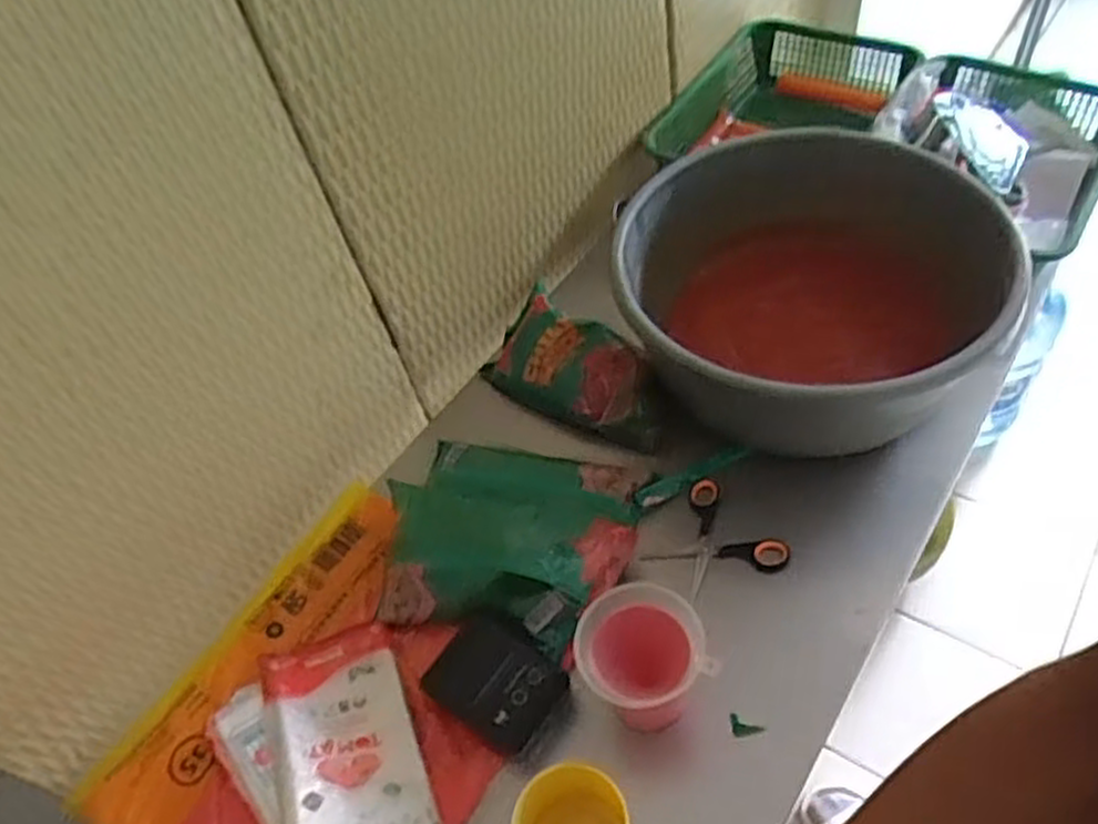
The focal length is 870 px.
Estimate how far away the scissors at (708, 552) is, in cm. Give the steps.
Edges: (688, 491), (788, 565)
Physical size across the view ≈ 11.7 cm
Size in pixels = √((788 − 688)² + (565 − 491)²) = 124 px
Distance from the camera = focal length × physical size / size in pixels = 870 × 11.7 / 124 = 82.1 cm
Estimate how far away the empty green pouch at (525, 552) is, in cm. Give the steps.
Edges: (387, 487), (637, 543)
Physical size across the view ≈ 23.8 cm
Size in pixels = √((637 − 387)² + (543 − 487)²) = 256 px
Distance from the camera = focal length × physical size / size in pixels = 870 × 23.8 / 256 = 80.9 cm
